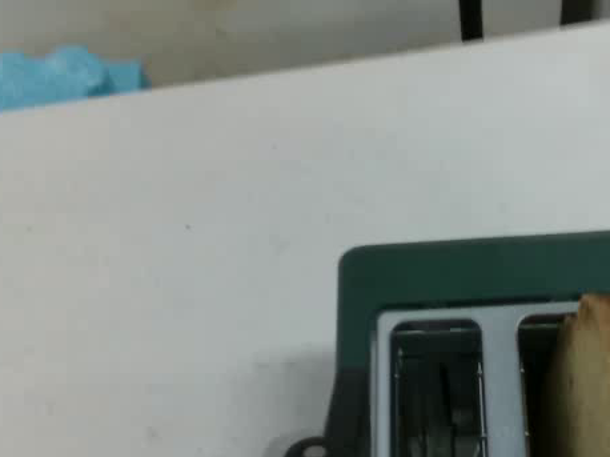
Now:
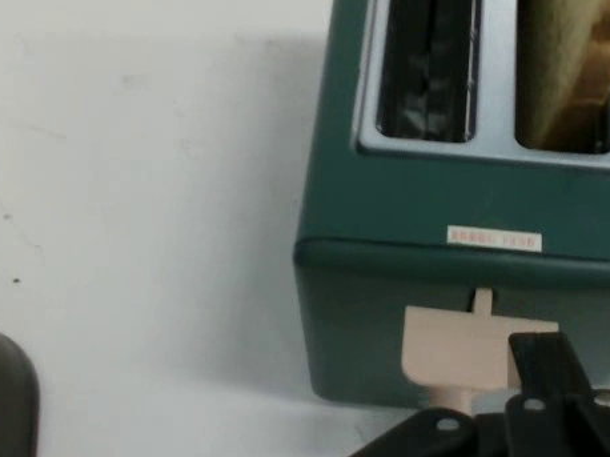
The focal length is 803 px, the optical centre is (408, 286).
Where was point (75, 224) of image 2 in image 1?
out of view
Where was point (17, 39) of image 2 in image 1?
[35, 388]
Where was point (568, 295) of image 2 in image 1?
out of view
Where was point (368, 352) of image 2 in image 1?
out of view
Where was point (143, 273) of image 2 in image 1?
out of view
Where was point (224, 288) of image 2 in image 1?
out of view
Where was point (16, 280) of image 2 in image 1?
out of view
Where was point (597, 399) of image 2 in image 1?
on the gripper
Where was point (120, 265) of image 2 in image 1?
out of view
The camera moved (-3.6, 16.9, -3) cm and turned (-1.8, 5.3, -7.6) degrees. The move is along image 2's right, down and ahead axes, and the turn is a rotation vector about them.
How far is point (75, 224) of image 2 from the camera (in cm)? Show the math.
Same point in image 1: out of view, so can't triangulate
Depth by eye ≈ 44.9 cm
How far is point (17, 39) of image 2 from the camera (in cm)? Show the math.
Same point in image 1: (35, 388)
Lens distortion: small
Corrected for the turn = (35, 388) rotated by (1.8, -5.3, 7.6) degrees = (-68, 309)
Parallax in y = 309 − 39 = 270 px
Pixels from centre = 309 − 286 = 23 px
Depth = (focal length × move down − pixels from centre × move ahead) / parallax = (803 × 16.9 − 23 × (-3)) / 270 = (13570.7 − (-69)) / 270 = 13639.7 / 270 = 50.5 cm
